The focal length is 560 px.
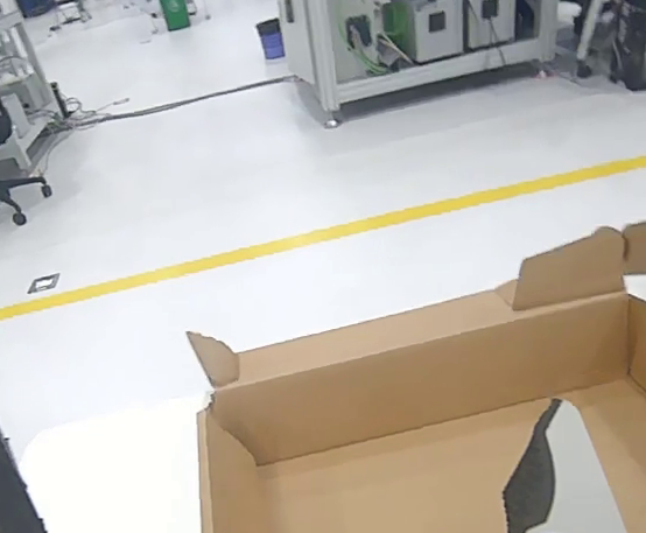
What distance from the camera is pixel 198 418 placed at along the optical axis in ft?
1.20

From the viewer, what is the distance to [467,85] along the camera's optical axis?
3354mm

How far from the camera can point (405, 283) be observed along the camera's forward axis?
74.67 inches

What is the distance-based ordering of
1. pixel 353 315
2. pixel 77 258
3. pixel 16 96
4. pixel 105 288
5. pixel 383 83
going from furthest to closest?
pixel 16 96 → pixel 383 83 → pixel 77 258 → pixel 105 288 → pixel 353 315

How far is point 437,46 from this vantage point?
318.4cm

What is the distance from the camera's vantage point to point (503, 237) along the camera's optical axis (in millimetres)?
2035

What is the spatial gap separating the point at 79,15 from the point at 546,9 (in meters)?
5.43

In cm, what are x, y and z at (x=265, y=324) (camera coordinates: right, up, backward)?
(-18.6, -18.8, -182.1)

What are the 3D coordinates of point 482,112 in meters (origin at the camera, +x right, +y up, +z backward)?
(0.774, 0.740, -3.022)

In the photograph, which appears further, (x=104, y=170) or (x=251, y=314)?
(x=104, y=170)

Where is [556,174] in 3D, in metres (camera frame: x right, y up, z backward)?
(0.898, 0.344, -2.359)

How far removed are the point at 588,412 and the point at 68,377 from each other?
1.69 metres

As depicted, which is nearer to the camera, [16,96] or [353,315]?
[353,315]

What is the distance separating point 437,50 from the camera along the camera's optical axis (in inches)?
125.80

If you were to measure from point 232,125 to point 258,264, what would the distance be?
166.4 cm

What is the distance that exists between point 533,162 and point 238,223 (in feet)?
4.04

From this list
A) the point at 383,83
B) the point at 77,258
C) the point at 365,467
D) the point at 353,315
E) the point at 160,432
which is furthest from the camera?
the point at 383,83

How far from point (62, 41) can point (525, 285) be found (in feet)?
23.22

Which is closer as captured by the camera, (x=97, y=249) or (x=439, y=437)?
(x=439, y=437)

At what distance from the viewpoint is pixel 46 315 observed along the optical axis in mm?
2058

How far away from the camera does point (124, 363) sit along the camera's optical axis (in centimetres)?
174.0

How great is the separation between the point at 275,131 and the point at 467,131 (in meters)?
1.06

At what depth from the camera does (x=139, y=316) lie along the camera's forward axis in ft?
6.42
